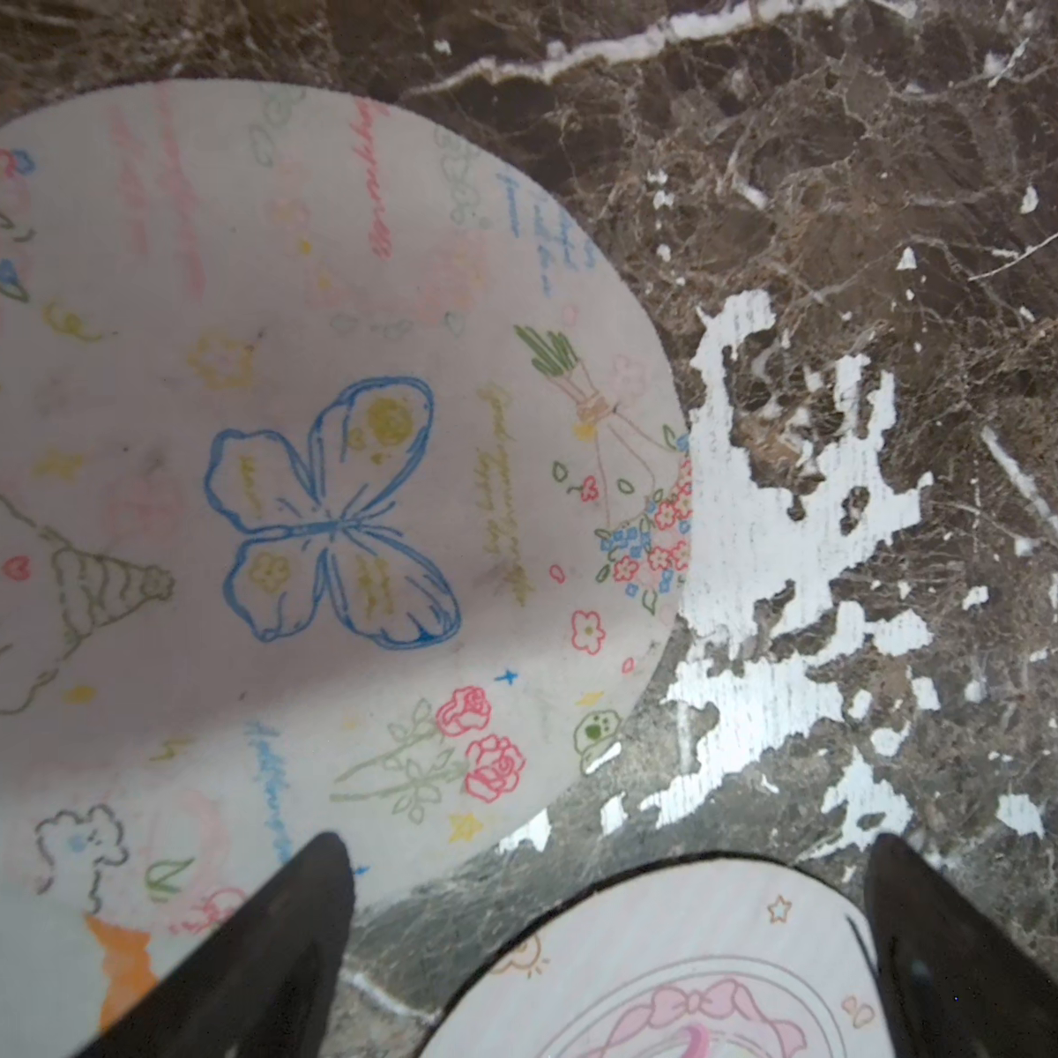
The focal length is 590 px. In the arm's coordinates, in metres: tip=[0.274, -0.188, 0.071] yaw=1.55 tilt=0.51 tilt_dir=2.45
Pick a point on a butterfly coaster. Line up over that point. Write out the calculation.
Butterfly coaster: pixel (218, 476)
Spot straight below the gripper: (534, 719)
Offset right in the picture ≈ -0.066 m
Offset up in the picture ≈ 0.058 m
Picture right, in the arm's axes = (cos(yaw), sin(yaw)) = (cos(1.55), sin(1.55)) = (0.021, 1.000)
Picture up, in the arm's axes = (-sin(yaw), cos(yaw)) = (-1.000, 0.021)
Move = offset right × picture right + offset up × picture up = -0.066 × (0.021, 1.000) + 0.058 × (-1.000, 0.021) = (-0.059, -0.065) m
New position = tip + move = (0.274, -0.188) + (-0.059, -0.065) = (0.215, -0.253) m
Distance to move = √((-0.059)² + (-0.065)²) = 0.088 m
Already lined up (within 0.02 m)? 0.088 ≥ 0.02, so no
